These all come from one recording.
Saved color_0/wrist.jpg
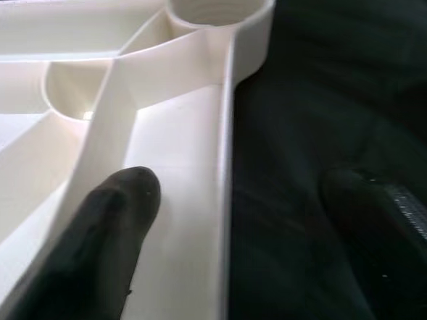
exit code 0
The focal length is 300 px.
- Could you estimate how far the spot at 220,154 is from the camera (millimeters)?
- 106 mm or so.
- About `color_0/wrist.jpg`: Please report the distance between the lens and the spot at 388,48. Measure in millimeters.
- Estimated at 167 mm.
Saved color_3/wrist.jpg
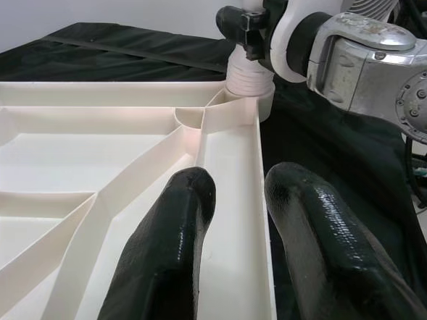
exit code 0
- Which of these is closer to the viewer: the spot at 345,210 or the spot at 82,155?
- That's the spot at 345,210.
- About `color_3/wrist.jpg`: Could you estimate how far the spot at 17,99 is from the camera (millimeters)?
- The spot at 17,99 sits about 291 mm away.
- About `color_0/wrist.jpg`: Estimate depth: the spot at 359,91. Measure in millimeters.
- Roughly 149 mm.
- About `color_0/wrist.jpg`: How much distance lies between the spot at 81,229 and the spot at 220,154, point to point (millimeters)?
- Approximately 57 mm.
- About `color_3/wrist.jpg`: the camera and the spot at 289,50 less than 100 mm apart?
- no
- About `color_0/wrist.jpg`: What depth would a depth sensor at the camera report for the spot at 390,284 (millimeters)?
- The depth is 63 mm.
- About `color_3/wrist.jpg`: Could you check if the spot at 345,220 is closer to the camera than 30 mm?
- no
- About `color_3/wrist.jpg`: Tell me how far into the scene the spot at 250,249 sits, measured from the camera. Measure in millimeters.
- Close to 175 mm.
